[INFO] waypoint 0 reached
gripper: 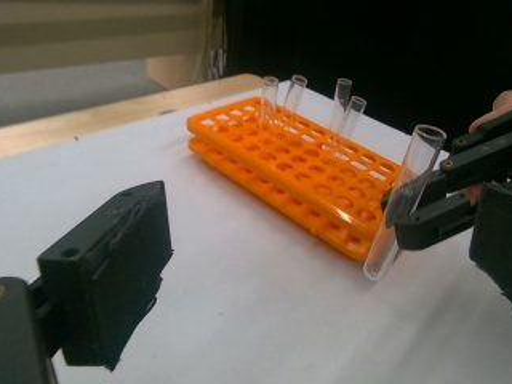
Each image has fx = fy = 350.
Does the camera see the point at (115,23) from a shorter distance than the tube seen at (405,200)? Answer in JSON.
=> {"value": false}
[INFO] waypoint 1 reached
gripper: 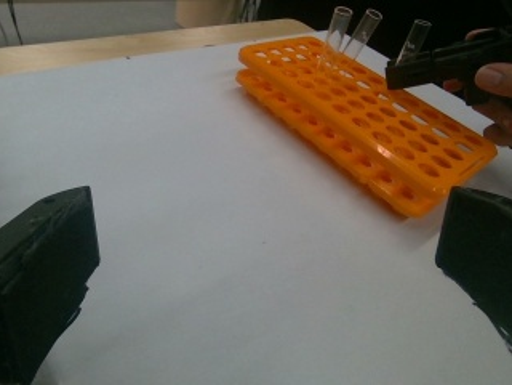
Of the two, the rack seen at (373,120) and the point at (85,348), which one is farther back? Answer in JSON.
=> {"value": "rack seen at (373,120)"}
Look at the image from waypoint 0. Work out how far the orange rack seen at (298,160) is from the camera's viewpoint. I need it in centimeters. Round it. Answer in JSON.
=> {"value_cm": 35}
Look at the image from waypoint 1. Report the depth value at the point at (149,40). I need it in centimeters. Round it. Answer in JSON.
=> {"value_cm": 49}
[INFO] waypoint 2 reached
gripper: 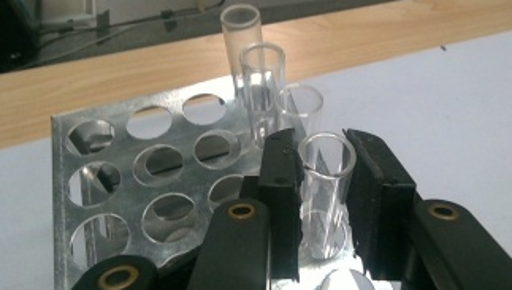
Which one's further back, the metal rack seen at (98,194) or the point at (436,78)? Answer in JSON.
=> {"value": "point at (436,78)"}
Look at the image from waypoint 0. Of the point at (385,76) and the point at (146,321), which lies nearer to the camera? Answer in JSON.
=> {"value": "point at (146,321)"}
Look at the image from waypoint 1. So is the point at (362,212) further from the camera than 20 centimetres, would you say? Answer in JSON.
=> {"value": true}
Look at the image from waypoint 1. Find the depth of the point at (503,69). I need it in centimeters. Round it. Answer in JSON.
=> {"value_cm": 30}
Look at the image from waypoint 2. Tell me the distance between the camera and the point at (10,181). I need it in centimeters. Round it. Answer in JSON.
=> {"value_cm": 22}
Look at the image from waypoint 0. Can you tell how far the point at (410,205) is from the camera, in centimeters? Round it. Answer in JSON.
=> {"value_cm": 18}
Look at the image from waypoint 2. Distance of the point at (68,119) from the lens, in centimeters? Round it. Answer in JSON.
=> {"value_cm": 15}
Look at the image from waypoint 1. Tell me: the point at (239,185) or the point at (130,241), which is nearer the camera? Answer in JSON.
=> {"value": "point at (130,241)"}
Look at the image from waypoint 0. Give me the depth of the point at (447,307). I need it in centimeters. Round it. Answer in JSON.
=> {"value_cm": 28}
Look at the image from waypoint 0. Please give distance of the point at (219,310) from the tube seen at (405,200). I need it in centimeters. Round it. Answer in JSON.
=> {"value_cm": 16}
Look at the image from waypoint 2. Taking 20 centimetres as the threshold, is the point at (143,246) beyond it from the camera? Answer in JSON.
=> {"value": false}
